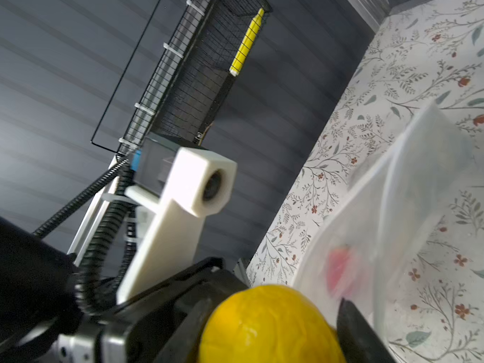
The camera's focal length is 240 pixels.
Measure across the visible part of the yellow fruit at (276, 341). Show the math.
Actual size ≈ 4.2 cm
Endpoints: (201, 341), (337, 341)
Size in the image = 337 - 201 = 136 px
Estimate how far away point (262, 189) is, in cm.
66.7
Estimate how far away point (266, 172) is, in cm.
65.7
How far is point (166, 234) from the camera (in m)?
0.132
